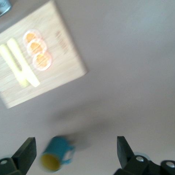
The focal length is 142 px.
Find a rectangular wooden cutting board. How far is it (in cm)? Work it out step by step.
Pixel: (67, 62)
Opposite edges: (12, 25), (44, 92)
Apparent size = √((44 − 12)² + (92 − 25)²) = 74 px
True size ≈ 23.4 cm
Distance = focal length × true size / apparent size = 142 × 23.4 / 74 = 44.9 cm
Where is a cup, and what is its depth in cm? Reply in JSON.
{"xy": [55, 158], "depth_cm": 48.3}
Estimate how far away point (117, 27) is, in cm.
41.3
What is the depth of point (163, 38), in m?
0.400
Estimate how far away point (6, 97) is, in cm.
52.4
